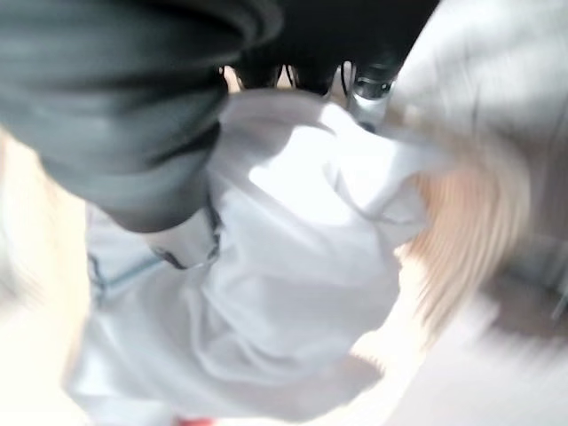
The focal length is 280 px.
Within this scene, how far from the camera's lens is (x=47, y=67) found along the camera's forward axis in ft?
0.256

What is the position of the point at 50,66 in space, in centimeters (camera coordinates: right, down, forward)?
(-6.2, -4.5, 7.8)

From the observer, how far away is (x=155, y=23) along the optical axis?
3.09 inches

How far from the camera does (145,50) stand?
82 millimetres

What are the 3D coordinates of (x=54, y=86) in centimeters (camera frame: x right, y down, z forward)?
(-6.6, -4.3, 8.5)

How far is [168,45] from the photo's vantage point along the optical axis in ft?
0.276

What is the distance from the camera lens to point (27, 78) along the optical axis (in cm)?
8.1

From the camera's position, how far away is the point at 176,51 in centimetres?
8.7

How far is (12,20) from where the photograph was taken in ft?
0.225

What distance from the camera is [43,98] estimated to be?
0.089 meters

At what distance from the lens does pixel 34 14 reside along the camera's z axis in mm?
69
